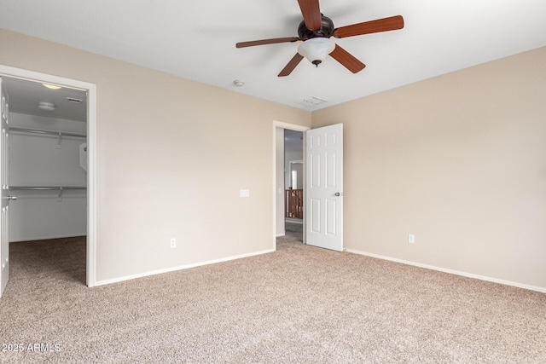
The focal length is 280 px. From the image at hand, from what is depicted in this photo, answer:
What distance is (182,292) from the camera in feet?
9.01

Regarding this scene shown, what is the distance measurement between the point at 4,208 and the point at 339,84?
4058mm

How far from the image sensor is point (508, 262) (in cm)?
300

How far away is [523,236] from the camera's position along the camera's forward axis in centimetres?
290

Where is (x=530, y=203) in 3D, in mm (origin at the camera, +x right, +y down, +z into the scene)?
(2643, 219, 2861)

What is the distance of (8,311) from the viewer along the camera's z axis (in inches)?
90.5

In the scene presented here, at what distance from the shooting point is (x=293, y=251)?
4570 mm

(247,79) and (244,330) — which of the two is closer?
(244,330)

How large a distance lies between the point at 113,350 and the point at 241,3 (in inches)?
103

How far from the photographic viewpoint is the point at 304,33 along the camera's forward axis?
228 cm

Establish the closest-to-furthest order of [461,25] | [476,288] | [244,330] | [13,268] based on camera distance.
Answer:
[244,330] → [461,25] → [476,288] → [13,268]

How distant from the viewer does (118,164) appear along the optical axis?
3111 mm

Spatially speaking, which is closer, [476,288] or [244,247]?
[476,288]

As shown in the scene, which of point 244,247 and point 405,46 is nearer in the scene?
point 405,46

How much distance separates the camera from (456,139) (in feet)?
11.1

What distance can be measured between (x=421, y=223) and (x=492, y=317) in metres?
1.56

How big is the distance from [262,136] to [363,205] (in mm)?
1937

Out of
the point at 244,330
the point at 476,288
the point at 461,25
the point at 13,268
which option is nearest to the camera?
the point at 244,330

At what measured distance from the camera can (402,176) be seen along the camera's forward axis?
390 centimetres

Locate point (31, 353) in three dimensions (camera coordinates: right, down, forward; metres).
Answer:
(-1.51, 1.07, 1.74)

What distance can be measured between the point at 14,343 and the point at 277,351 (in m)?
1.74

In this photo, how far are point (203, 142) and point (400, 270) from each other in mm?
3052

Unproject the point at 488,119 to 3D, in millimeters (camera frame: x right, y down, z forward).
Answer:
(2426, -701, 3137)
